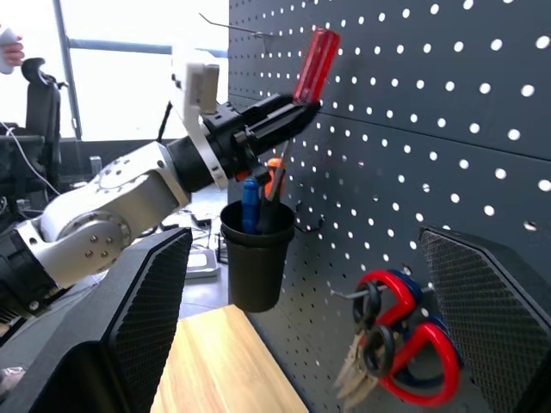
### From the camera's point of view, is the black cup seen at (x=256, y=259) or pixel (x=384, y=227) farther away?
the black cup seen at (x=256, y=259)

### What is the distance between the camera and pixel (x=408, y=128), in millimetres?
approx. 238 mm

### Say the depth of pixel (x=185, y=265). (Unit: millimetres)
approx. 98 mm

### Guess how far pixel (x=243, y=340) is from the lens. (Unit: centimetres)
approx. 56.8 cm

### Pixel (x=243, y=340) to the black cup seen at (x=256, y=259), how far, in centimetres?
approx. 28.6 cm

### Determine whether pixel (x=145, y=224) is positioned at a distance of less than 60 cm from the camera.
yes

